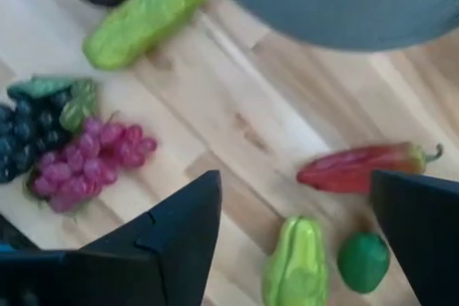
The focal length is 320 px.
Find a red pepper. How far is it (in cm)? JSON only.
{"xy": [335, 172], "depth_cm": 31.6}
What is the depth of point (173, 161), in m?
0.342
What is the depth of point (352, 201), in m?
0.350
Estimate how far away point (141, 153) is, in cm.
32.2
